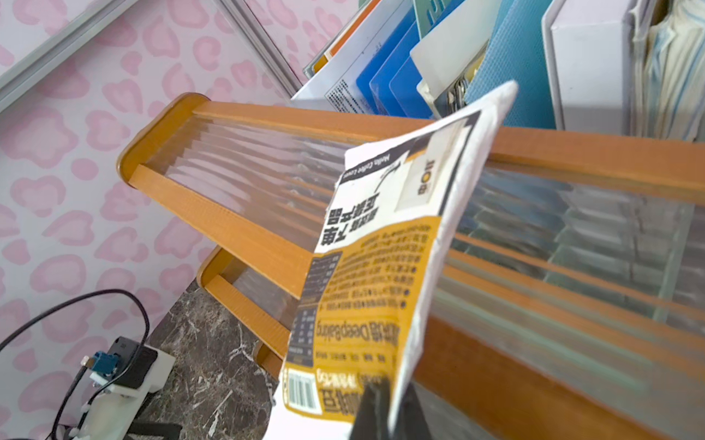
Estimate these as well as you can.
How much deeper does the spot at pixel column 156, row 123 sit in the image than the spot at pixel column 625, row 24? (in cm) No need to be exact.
19

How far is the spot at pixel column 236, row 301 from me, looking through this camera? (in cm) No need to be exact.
40

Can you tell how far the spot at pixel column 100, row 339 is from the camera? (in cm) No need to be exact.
73

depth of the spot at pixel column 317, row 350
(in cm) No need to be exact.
11

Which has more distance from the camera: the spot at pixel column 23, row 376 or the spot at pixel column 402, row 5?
spot at pixel column 23, row 376

